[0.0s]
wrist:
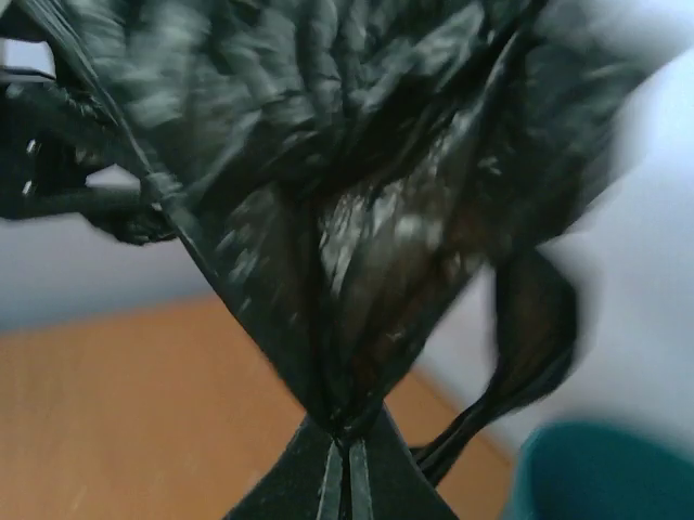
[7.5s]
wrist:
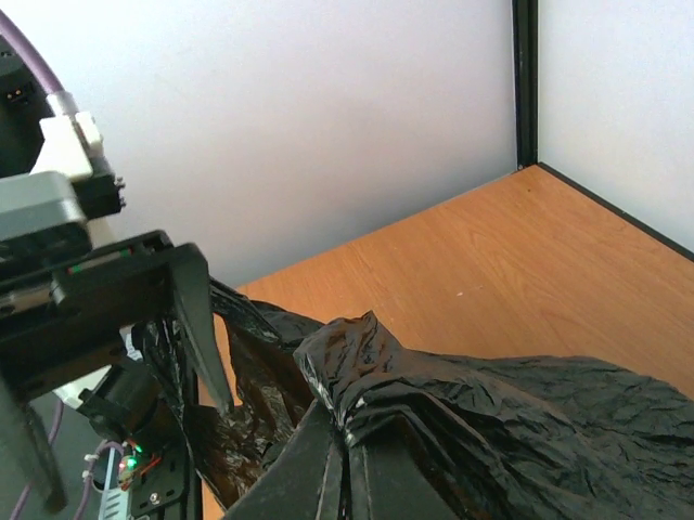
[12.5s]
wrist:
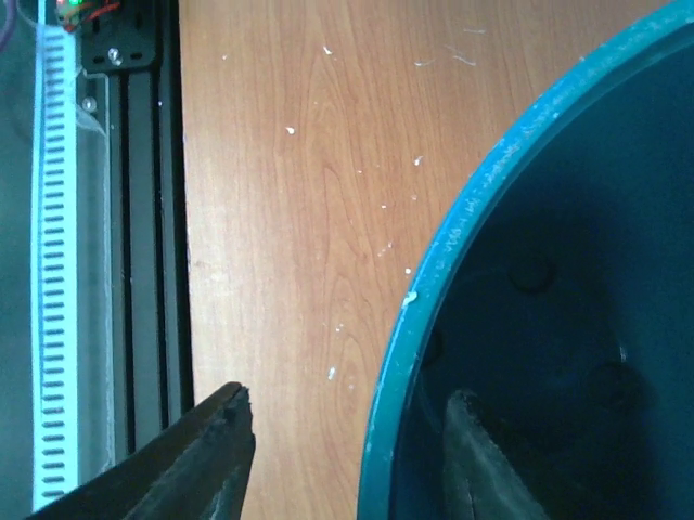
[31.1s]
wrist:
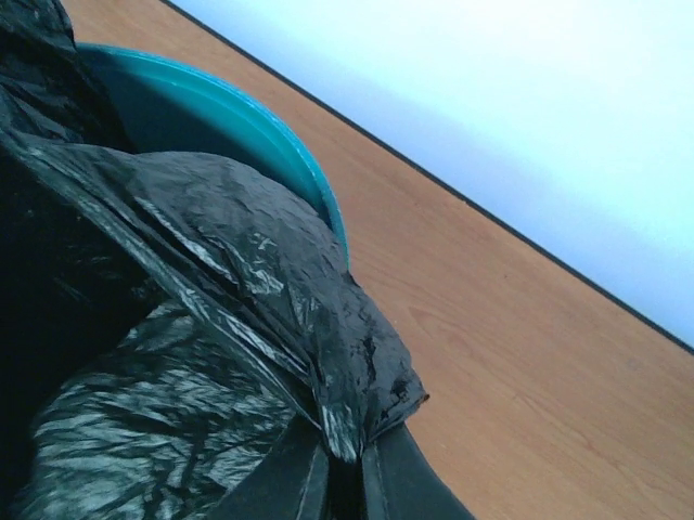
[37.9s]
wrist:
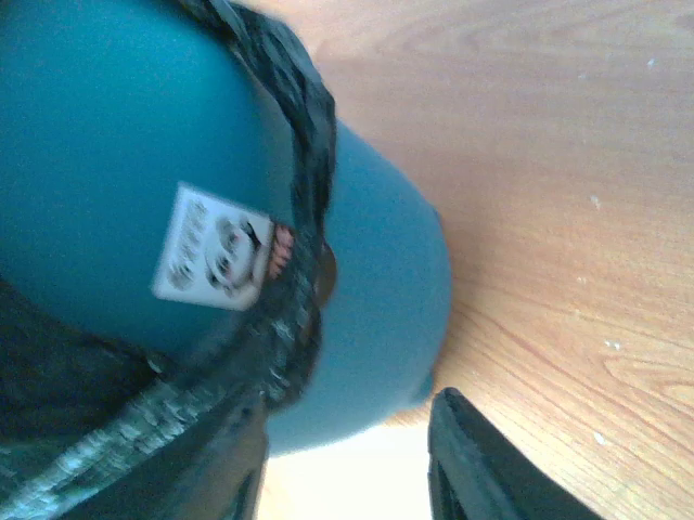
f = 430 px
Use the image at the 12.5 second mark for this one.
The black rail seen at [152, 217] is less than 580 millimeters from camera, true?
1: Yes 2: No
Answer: 1
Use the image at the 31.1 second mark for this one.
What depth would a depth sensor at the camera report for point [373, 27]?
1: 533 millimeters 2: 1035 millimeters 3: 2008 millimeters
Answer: 1
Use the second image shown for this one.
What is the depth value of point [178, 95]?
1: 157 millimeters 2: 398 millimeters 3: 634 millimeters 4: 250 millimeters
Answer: 3
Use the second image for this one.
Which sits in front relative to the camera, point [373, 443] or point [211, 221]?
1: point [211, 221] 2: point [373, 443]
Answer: 2
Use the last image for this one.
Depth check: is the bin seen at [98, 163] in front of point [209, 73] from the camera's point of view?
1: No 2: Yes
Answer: 2
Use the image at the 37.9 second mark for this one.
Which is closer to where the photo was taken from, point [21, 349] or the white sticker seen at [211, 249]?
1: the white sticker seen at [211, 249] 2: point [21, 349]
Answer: 2
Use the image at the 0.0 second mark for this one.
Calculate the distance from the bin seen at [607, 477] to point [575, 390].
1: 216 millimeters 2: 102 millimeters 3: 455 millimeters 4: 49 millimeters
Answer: 1
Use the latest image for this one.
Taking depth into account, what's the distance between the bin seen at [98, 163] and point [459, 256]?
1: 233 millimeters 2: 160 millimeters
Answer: 1
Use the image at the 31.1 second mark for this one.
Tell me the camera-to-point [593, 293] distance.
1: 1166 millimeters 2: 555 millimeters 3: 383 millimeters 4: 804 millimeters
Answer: 2
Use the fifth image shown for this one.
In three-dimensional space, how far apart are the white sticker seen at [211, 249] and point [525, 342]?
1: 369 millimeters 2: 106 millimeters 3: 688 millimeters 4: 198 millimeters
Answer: 4
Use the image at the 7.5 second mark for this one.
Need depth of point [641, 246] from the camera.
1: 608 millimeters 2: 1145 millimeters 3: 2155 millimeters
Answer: 1
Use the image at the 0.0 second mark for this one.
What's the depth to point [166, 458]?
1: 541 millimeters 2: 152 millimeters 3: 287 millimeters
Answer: 1
